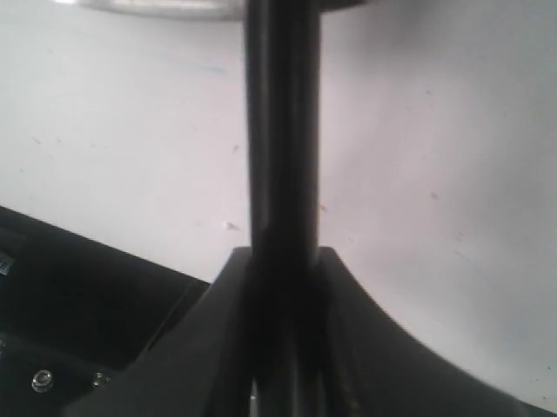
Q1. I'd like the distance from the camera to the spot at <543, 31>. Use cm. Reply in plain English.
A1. Measured from the camera, the spot at <543, 31> is 10.2 cm away.

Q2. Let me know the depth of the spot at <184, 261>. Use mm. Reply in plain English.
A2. The range from the camera to the spot at <184, 261> is 179 mm.

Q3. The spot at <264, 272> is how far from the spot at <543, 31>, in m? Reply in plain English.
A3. The 3D distance between the spot at <543, 31> and the spot at <264, 272> comes to 0.087 m.

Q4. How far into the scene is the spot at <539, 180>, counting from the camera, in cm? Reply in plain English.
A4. Looking through the camera, the spot at <539, 180> is about 12.7 cm away.

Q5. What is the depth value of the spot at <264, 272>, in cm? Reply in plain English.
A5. The distance between the lens and the spot at <264, 272> is 9.9 cm.

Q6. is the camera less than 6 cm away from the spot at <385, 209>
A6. No

